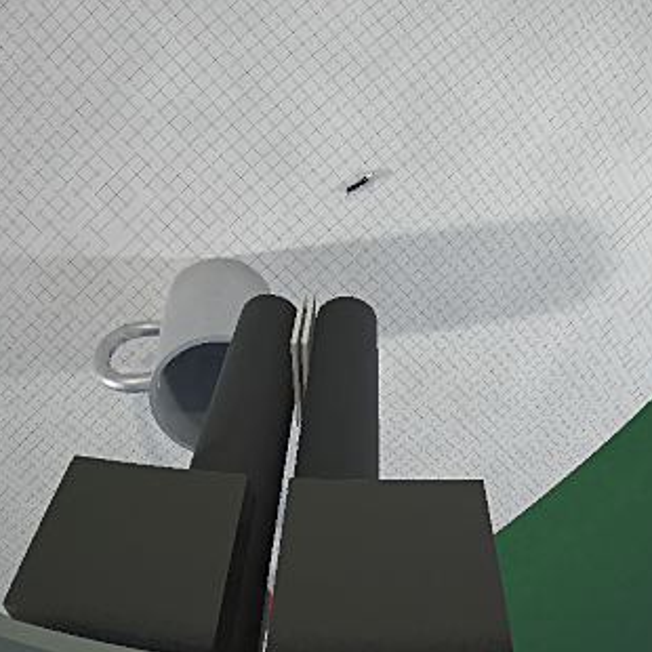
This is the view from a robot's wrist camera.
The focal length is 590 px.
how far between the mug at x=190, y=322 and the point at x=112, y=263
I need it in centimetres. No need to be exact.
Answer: Estimated: 10 cm.
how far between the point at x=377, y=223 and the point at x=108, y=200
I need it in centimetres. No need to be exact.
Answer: Estimated: 17 cm.
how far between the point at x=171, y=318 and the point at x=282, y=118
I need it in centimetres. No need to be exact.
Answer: Estimated: 13 cm.
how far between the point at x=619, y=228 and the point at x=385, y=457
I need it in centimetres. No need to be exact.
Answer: Estimated: 25 cm.
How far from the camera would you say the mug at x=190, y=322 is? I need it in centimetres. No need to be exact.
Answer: It's roughly 28 cm from the lens.
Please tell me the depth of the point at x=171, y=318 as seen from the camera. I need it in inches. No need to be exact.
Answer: Maybe 12 in.
